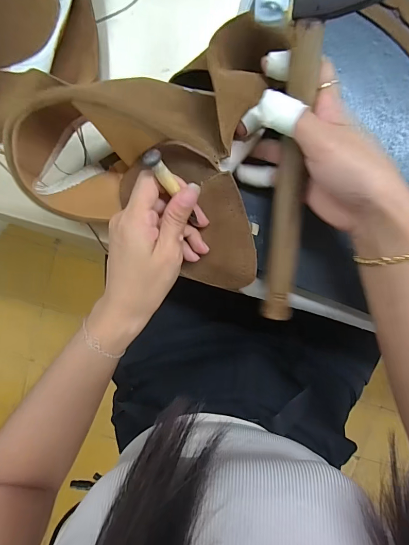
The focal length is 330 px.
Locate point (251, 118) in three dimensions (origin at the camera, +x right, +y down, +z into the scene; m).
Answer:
(0.037, -0.121, 0.261)

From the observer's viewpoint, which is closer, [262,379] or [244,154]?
[244,154]

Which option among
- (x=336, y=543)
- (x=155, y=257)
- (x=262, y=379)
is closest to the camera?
(x=336, y=543)

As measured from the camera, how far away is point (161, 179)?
9.71 inches

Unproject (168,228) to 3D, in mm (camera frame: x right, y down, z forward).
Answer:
(-27, -34, 259)

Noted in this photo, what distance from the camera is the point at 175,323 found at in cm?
53.0

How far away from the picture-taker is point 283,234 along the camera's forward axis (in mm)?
281

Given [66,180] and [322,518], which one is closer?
[322,518]

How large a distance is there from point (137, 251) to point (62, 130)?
0.486 ft

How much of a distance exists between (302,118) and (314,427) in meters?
0.334

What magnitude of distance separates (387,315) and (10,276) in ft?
4.124

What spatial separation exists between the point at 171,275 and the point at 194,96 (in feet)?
0.526

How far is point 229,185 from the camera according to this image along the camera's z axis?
0.927 ft

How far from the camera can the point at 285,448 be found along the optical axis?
12.80 inches

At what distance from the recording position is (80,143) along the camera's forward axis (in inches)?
13.00

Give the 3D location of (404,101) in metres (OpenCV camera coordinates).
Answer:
(0.177, -0.151, 0.291)

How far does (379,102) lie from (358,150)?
0.121 meters

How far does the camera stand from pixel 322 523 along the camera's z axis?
0.197 metres

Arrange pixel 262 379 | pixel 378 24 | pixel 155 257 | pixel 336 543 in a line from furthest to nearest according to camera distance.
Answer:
pixel 262 379 → pixel 378 24 → pixel 155 257 → pixel 336 543

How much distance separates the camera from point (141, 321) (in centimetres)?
27.6

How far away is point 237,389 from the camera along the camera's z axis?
1.226 ft

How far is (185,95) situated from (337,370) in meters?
0.402

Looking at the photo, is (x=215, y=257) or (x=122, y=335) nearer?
(x=122, y=335)
